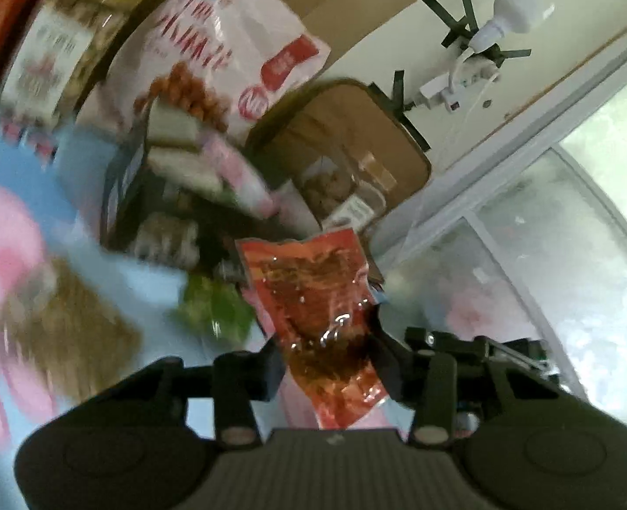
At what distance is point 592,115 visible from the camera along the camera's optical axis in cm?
51.1

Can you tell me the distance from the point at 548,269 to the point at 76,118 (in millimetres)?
795

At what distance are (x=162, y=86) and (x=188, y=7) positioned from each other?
86 millimetres

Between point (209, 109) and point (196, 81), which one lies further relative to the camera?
point (209, 109)

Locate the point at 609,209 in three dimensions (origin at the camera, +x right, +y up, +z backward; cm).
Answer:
(61.5, 10.2, -46.5)

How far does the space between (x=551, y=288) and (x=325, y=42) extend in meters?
0.598

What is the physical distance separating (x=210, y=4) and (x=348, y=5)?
0.629ft

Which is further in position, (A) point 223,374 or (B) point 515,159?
(B) point 515,159

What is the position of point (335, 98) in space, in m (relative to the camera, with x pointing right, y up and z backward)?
(0.029, 0.233, -0.445)

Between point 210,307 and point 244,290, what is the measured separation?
0.221 feet

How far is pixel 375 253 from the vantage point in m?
0.763

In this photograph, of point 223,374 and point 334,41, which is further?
point 334,41

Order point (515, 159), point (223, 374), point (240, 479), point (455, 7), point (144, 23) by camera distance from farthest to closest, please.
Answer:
point (515, 159), point (455, 7), point (144, 23), point (223, 374), point (240, 479)

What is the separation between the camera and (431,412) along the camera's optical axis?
64 millimetres

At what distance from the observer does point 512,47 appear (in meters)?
0.449

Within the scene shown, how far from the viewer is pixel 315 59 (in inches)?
14.80

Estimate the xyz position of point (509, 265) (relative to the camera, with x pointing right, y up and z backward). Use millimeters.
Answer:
(397, -19, -578)

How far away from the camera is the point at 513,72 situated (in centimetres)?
50.6

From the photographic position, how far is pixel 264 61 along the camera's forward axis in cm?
32.8

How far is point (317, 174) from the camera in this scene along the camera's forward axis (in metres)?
0.431

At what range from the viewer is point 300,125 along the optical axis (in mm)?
463

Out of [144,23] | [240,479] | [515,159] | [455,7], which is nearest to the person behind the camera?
[240,479]

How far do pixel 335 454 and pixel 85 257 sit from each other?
21.8cm
